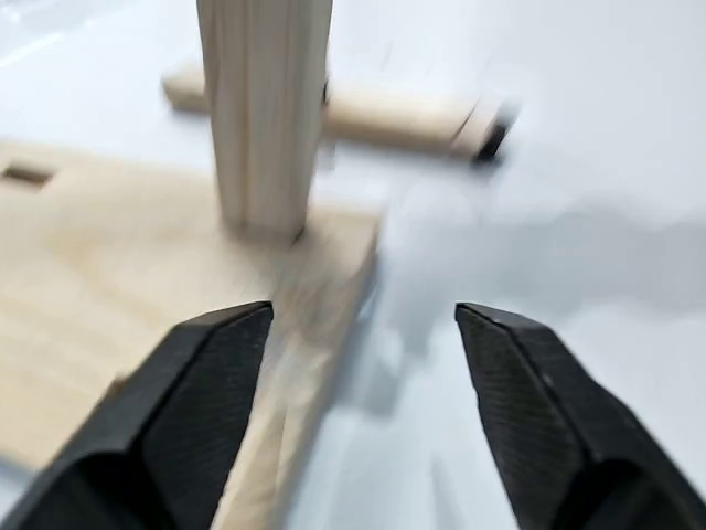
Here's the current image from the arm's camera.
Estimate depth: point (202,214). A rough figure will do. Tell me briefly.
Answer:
The estimated depth of point (202,214) from the camera is 17 cm.
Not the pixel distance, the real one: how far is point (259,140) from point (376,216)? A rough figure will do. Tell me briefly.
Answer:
Point (376,216) lies at a distance from point (259,140) of about 7 cm.
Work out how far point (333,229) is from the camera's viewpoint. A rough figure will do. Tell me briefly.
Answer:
The camera sees point (333,229) at a depth of 18 cm.
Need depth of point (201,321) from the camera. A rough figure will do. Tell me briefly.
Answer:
The estimated depth of point (201,321) from the camera is 7 cm.
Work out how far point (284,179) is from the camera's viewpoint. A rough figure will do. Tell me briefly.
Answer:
The distance from the camera to point (284,179) is 15 cm.
